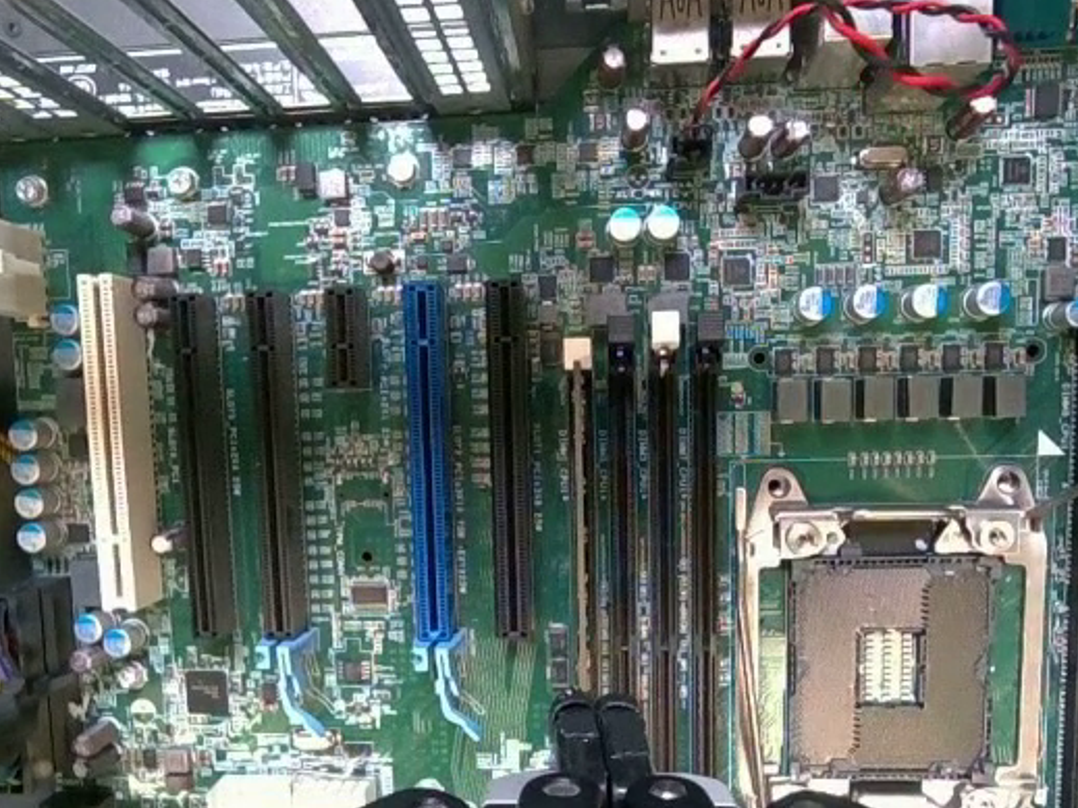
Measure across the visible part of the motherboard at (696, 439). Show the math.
True span ~ 27.1 cm
Opposite edges: (15, 465), (1075, 426)
Span in the image = sqrt((1075 - 15)**2 + (465 - 426)**2) = 1061 px
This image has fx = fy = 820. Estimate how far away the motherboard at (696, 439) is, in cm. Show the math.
Depth = focal length * true span / span in the image = 820 * 27.1 / 1061 = 20.9 cm
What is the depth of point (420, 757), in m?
0.223
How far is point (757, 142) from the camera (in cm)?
19.1
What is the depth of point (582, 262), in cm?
20.6
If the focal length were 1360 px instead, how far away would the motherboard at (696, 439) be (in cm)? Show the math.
Depth = focal length * true span / span in the image = 1360 * 27.1 / 1061 = 34.7 cm
